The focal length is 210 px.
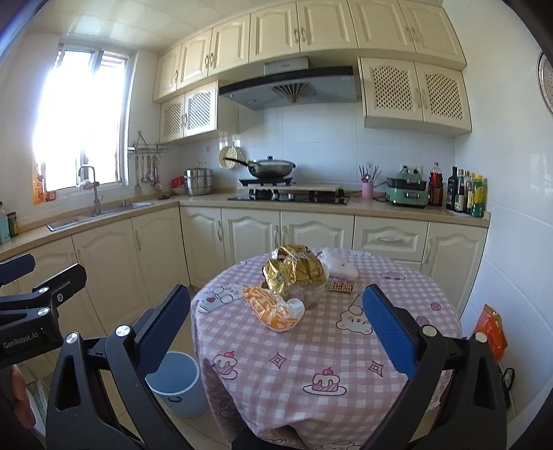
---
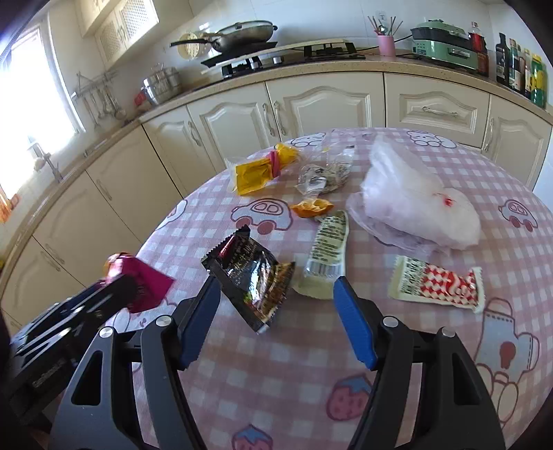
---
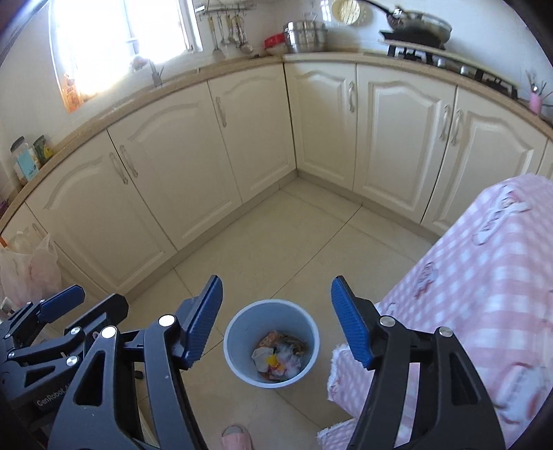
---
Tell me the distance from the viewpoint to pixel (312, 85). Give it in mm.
837
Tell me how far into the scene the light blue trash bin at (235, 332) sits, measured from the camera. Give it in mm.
533
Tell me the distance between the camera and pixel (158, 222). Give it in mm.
820
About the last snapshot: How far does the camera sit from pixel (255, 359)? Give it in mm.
612
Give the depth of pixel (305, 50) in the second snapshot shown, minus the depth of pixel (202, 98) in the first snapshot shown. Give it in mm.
-794
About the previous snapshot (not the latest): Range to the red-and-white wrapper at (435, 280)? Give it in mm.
111
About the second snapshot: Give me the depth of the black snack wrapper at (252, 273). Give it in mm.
143
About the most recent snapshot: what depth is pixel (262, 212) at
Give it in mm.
1183
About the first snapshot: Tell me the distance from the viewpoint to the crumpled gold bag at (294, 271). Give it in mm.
387
